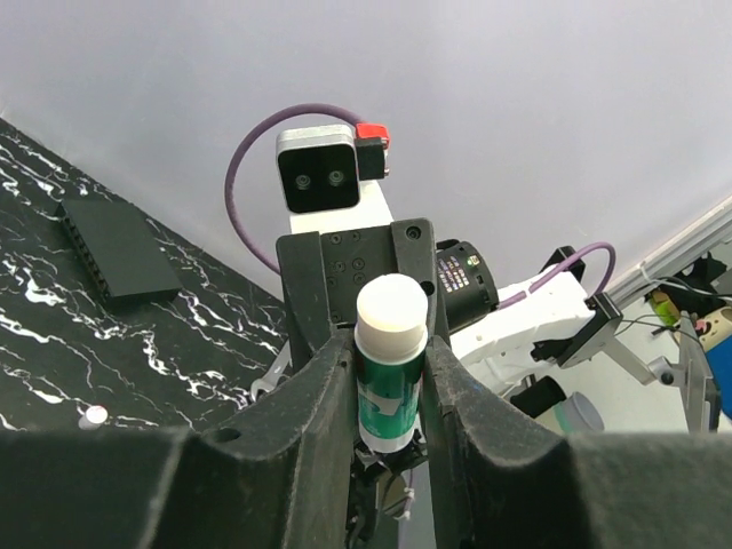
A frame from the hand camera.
quick q: the spot at pixel x=432, y=85 under 50 inches from the cam? Answer yes or no.
=> Yes
From where the camera is, is the spot at pixel x=165, y=212 the more distant one compared to the spot at pixel x=418, y=236? Answer yes or no.
=> Yes
How much further from the lens than the spot at pixel x=318, y=509 is the spot at pixel x=644, y=397? A rough figure will do. Tell me briefly.
=> Roughly 97 inches.
Tell me how far into the scene the spot at pixel x=691, y=420 sits, measured from the camera. A rough figure will do. Tell me briefly.
=> Somewhere near 33 inches.
What's the z-distance of the spot at pixel x=530, y=422 from the camera? A rough figure will do. Answer in a sentence.
=> The camera is 3 inches from the spot at pixel x=530, y=422.
How far would I have to move to get from the spot at pixel x=318, y=509 to the spot at pixel x=432, y=85 in a straight line? A rough figure will do. Answer in a sentence.
=> It comes to 27 inches.
Let me check the distance from the spot at pixel x=691, y=420 to the spot at pixel x=644, y=397. A rough figure will do. Tell me briefly.
=> 78 inches or so.
